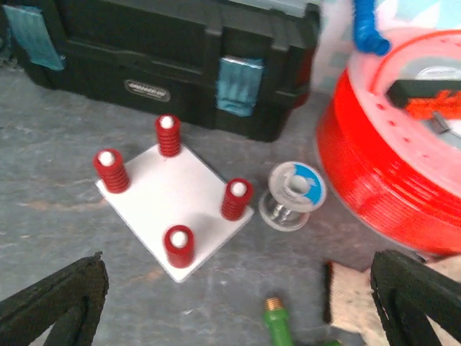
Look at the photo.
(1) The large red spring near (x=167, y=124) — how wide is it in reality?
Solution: About 2.7 centimeters.
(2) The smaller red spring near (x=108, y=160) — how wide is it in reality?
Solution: About 2.7 centimeters.
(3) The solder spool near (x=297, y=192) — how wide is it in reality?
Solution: About 5.7 centimeters.
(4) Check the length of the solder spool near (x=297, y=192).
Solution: About 8.8 centimeters.
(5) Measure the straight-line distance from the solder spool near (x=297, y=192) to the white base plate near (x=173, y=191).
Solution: About 14.8 centimeters.
